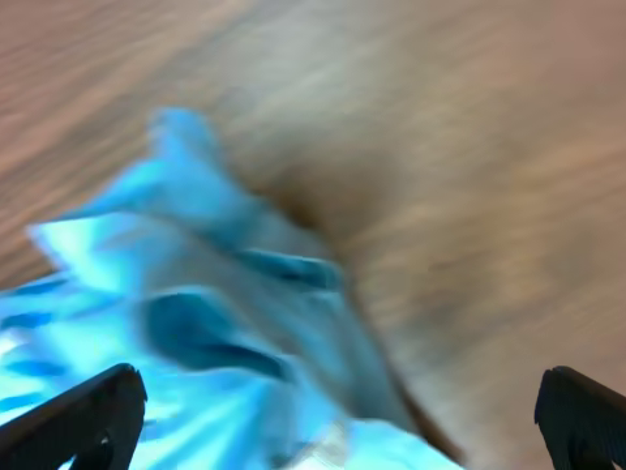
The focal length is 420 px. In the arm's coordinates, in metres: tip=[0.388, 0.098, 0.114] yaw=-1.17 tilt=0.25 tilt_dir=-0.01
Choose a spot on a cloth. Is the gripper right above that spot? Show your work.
Cloth: pixel (273, 392)
Going straight down, the gripper lands at: (317, 258)
Error right in the image ≈ -0.020 m
Error up in the image ≈ -0.040 m
Image right, in the arm's axes = (cos(yaw), sin(yaw)) = (cos(-1.17), sin(-1.17)) = (0.390, -0.921)
Image up, in the arm's axes = (-sin(yaw), cos(yaw)) = (0.921, 0.390)
Move = error right · image right + error up · image up = -0.020 · (0.390, -0.921) + (-0.040) · (0.921, 0.390) = (-0.045, 0.003) m
Target = tip + move = (0.388, 0.098) + (-0.045, 0.003) = (0.343, 0.101) m
Distance to move = √((-0.045)² + 0.003²) = 0.045 m
Lined up (within 0.02 m)? 0.045 ≥ 0.02, so no
